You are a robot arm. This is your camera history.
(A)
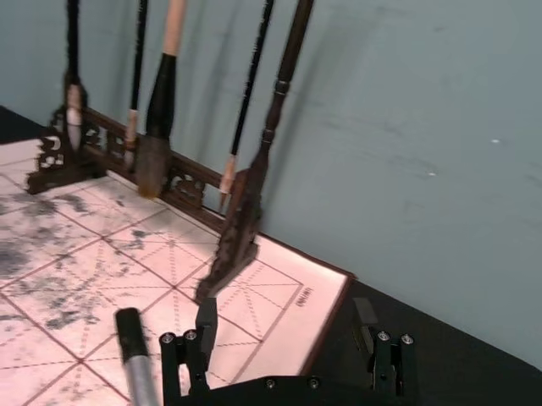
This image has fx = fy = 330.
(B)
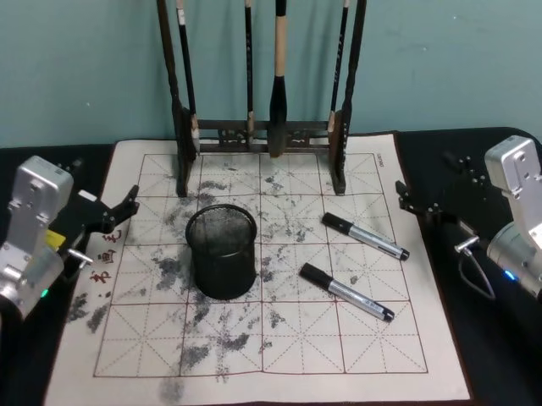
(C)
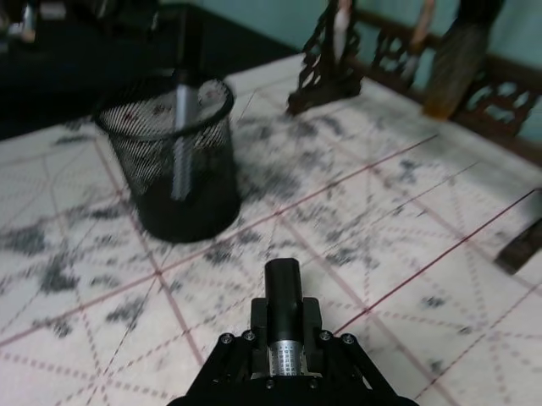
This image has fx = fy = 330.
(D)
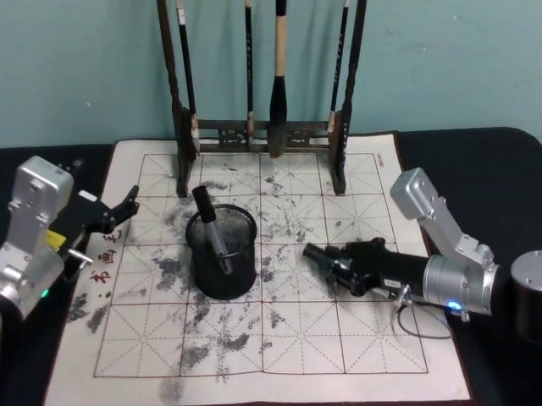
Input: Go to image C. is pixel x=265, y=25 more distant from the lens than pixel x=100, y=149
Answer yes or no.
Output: Yes
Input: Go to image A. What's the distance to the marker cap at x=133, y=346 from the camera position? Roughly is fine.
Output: 25 cm
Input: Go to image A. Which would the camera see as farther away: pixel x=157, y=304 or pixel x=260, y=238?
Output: Pixel x=260, y=238
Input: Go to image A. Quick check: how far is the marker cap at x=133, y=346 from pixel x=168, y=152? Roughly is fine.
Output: 18 cm
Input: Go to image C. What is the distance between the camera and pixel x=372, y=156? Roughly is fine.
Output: 30 cm
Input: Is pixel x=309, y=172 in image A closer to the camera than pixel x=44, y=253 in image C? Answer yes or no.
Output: No
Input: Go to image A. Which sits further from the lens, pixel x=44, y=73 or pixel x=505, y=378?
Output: Pixel x=44, y=73
